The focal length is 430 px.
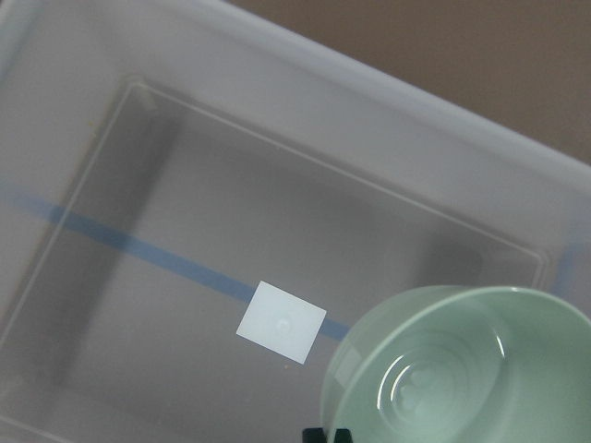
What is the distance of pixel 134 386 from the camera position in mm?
258

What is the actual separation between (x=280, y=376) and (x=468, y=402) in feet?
0.367

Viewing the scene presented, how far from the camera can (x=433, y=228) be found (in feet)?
0.953

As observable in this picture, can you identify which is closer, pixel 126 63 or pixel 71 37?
pixel 71 37

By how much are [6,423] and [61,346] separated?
0.052 meters

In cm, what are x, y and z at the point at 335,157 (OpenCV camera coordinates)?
(2.5, -4.3, 27.4)

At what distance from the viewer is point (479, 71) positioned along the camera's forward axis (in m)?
0.312

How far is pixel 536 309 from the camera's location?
180mm

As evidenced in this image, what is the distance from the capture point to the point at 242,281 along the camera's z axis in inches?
10.76

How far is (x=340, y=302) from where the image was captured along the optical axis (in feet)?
0.914

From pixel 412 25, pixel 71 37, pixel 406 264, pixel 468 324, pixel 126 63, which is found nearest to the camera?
pixel 468 324

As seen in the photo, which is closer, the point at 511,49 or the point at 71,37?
the point at 71,37

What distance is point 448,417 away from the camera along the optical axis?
8.10 inches

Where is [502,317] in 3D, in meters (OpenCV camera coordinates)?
(0.093, 0.042, 0.193)

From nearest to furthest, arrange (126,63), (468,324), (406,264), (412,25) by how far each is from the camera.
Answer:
(468,324) → (126,63) → (406,264) → (412,25)

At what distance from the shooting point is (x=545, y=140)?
12.27 inches

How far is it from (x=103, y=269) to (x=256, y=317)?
99 mm

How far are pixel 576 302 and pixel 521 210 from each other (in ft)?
0.229

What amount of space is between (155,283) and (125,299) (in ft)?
0.066

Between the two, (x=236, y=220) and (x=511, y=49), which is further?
(x=511, y=49)

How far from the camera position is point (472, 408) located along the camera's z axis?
0.206 m

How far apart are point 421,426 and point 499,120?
0.718 ft

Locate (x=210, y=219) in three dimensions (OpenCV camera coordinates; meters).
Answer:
(-0.055, -0.003, 0.276)
